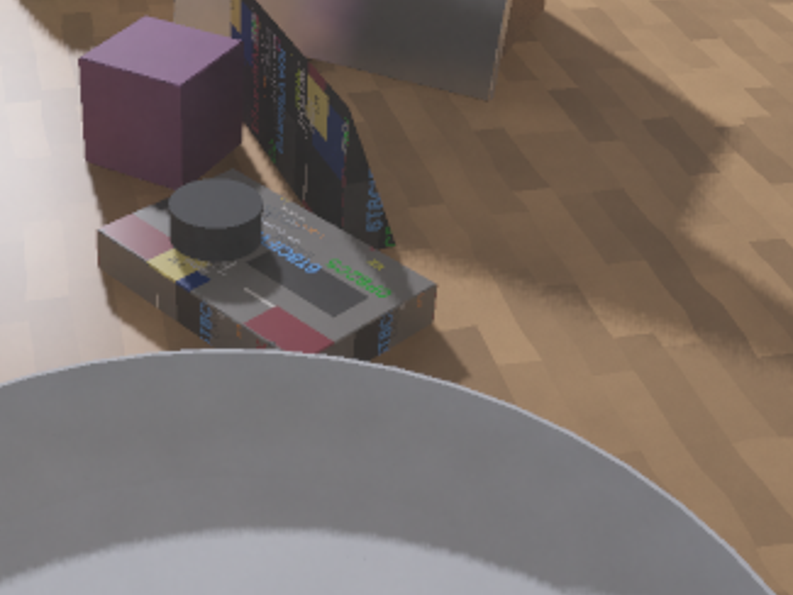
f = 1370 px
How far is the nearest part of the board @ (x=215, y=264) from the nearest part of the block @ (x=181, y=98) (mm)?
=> 18 mm
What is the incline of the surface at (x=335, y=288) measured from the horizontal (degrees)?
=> 0°
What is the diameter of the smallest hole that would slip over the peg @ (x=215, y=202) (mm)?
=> 30 mm
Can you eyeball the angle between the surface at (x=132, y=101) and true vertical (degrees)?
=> 0°
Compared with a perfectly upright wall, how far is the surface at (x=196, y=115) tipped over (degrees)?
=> 0°
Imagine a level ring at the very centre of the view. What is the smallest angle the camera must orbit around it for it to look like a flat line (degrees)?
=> 35°
